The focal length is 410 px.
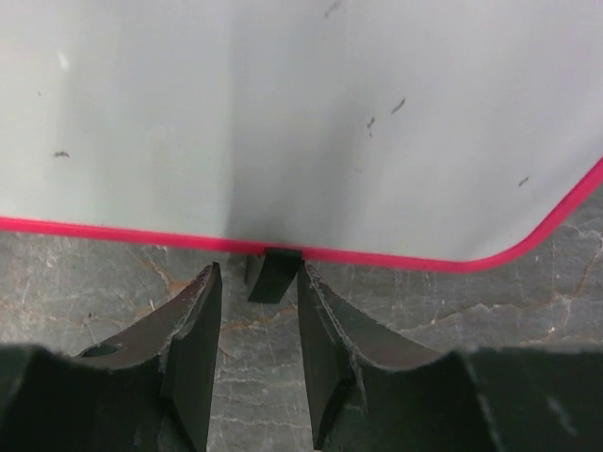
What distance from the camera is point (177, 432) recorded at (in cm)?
7.1

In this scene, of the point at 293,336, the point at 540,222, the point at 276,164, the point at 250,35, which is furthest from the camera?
the point at 293,336

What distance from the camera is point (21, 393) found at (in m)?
0.031

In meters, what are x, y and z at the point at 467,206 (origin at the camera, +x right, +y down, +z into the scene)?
(0.054, -0.006, 0.139)

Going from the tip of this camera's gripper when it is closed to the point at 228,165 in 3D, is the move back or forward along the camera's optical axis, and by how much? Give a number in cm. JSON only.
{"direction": "back", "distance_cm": 3.0}

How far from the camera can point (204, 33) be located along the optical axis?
92mm

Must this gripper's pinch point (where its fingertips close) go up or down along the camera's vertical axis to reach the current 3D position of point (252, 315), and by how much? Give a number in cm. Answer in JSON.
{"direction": "down", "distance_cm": 2.1}

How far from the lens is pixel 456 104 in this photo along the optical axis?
0.112m

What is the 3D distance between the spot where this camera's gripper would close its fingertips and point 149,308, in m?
0.053

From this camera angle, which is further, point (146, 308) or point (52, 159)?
point (146, 308)

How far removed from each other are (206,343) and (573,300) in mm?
190

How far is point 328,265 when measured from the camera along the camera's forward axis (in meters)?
0.180

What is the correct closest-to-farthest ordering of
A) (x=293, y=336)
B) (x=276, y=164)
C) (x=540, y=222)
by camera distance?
(x=276, y=164) → (x=540, y=222) → (x=293, y=336)

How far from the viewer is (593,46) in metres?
0.104

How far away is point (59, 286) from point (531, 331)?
0.216m

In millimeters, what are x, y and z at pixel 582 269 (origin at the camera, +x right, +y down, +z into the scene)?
(136, 21, 210)

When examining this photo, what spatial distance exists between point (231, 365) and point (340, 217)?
85 millimetres

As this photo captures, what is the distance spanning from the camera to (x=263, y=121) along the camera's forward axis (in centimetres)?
10.9

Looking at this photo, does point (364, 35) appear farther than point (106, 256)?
No

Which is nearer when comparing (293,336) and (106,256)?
(106,256)

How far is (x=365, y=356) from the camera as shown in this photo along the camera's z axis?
68 mm

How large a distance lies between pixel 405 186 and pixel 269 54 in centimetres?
5.9

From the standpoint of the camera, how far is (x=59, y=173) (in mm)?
114

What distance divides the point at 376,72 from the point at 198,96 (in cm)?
4.5

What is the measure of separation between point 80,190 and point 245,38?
6.9 centimetres

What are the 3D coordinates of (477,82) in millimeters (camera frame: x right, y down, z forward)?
(44, -37, 108)

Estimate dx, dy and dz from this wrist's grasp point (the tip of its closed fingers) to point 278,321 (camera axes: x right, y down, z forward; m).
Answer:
(0.005, 0.024, 0.028)
